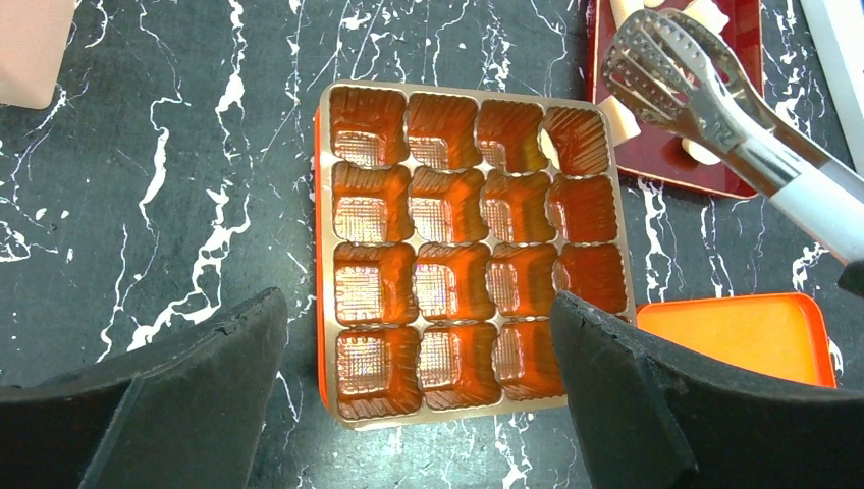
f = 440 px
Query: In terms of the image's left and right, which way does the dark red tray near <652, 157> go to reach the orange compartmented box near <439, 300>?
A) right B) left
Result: B
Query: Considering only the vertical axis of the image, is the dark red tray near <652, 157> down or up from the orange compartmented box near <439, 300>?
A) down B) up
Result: B
